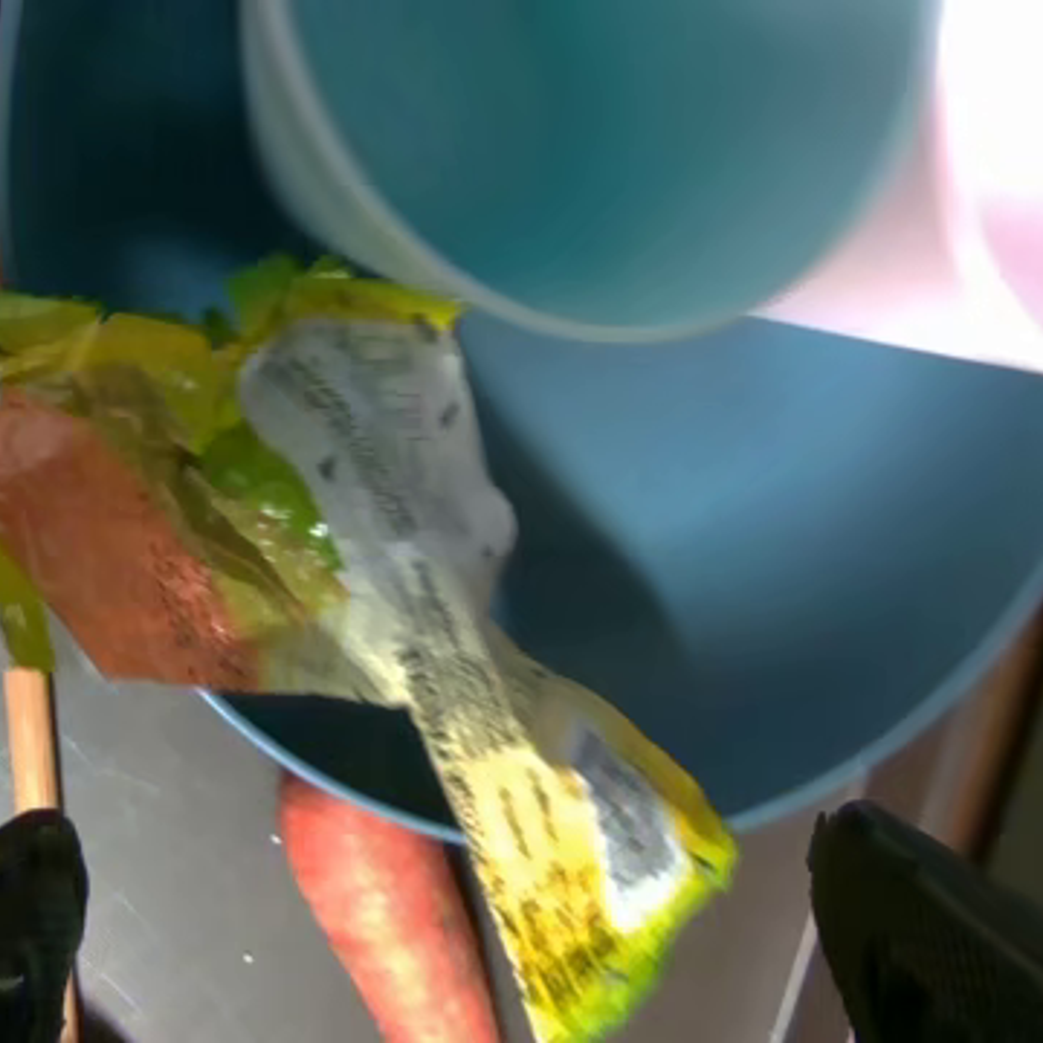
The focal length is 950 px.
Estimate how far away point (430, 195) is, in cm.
17.5
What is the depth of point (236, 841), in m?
0.19
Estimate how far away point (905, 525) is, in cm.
19.4
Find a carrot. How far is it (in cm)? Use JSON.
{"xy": [369, 867], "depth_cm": 17.4}
